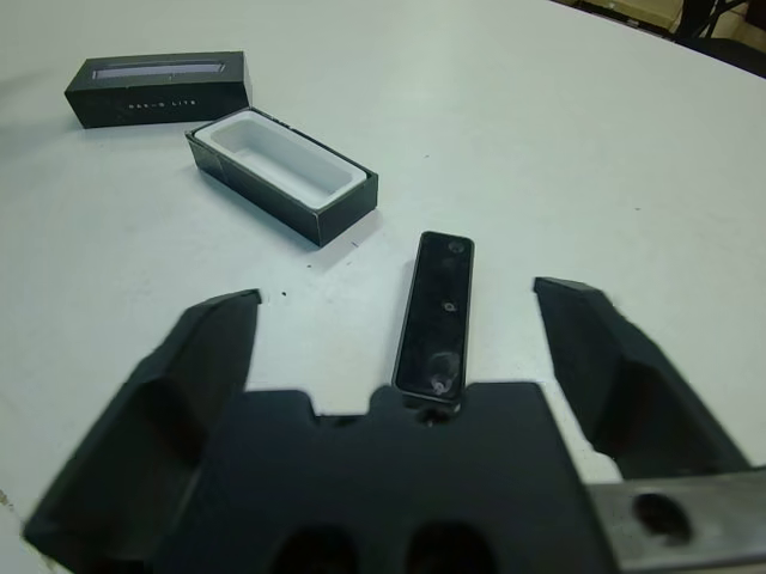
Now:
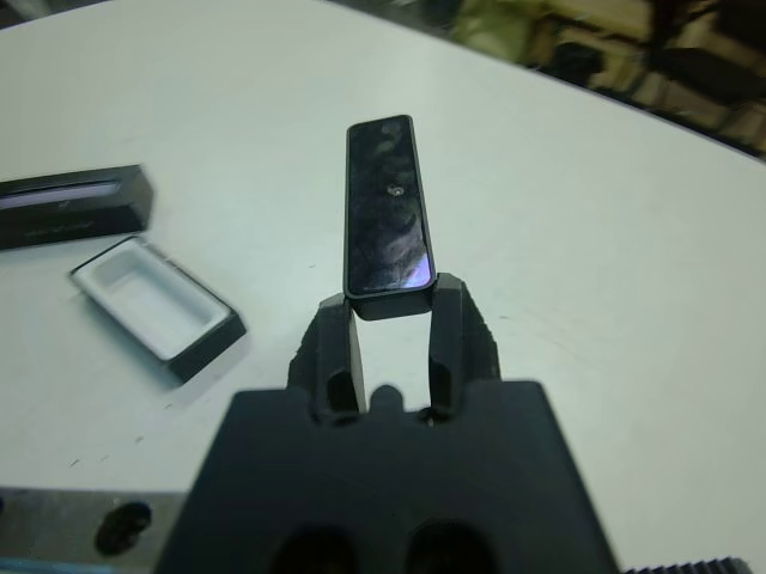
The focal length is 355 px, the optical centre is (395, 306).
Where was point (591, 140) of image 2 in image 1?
[680, 74]
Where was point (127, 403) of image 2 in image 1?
[264, 261]
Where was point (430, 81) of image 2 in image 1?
[507, 16]
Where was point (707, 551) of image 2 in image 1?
out of view
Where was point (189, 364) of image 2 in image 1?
[327, 227]
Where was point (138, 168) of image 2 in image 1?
[240, 54]
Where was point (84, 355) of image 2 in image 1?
[207, 218]
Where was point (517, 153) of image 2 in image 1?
[612, 78]
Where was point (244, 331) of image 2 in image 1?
[375, 205]
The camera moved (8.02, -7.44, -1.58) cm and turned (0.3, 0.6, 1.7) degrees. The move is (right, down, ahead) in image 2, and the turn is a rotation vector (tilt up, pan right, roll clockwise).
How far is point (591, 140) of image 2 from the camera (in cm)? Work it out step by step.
In image 1: (680, 74)
Lens distortion: too large to triangulate
Estimated depth ~ 40.2 cm
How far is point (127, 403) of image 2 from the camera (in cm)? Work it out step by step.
In image 1: (264, 261)
Lens distortion: small
Without the rotation = (264, 261) rotated by (-0.3, -0.6, -1.7) degrees = (259, 267)
Disparity in y = 267 - 403 = -136 px
Pixels from centre = 267 - 306 = -39 px
Depth = (focal length * move down - pixels from centre * move ahead) / disparity = (355 * (-7.44) - (-39) * (-1.58)) / (-136) = (-2641.2 - 61.62) / (-136) = -2702.82 / (-136) = 19.9 cm
